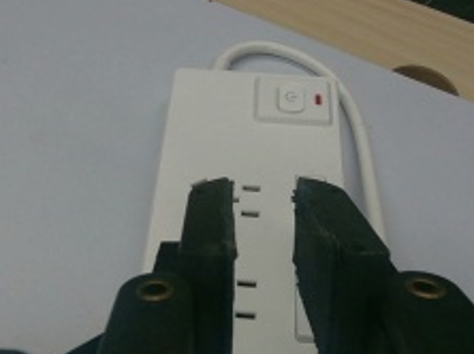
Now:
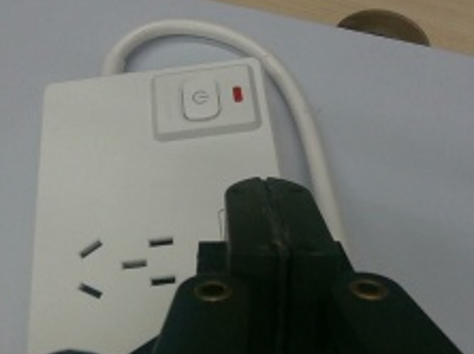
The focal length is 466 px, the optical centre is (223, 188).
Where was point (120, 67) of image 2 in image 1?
[226, 68]
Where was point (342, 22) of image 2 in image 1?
[395, 69]
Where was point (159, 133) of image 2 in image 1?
[258, 116]
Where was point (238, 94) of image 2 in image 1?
[318, 99]
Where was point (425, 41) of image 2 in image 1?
[457, 94]
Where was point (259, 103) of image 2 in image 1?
[333, 108]
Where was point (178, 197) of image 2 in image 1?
[267, 161]
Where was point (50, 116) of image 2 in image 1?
[178, 90]
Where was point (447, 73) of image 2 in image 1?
[471, 118]
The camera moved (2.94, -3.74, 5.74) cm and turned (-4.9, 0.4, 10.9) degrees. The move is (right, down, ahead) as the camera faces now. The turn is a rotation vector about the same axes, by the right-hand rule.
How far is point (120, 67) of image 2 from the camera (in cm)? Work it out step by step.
Same point in image 1: (226, 68)
Lens distortion: small
With the camera's turn undone = (226, 68) rotated by (4.9, -0.4, -10.9) degrees = (196, 27)
Disparity in x = 196 − 120 = 76 px
Pixels from centre = 196 − 223 = -27 px
Depth = (focal length × move right − pixels from centre × move ahead) / disparity = (466 × 2.94 − (-27) × 5.74) / 76 = (1370.04 − (-154.98)) / 76 = 1525.02 / 76 = 20.1 cm
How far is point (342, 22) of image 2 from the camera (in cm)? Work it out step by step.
Same point in image 1: (395, 69)
Lens distortion: small
With the camera's turn undone = (395, 69) rotated by (4.9, -0.4, -10.9) degrees = (366, -5)
Disparity in y = -5 − 22 = -27 px
Pixels from centre = -5 − 188 = -193 px
Depth = (focal length × move down − pixels from centre × move ahead) / disparity = (466 × (-3.74) − (-193) × 5.74) / (-27) = (-1742.84 − (-1107.82)) / (-27) = -635.02 / (-27) = 23.5 cm
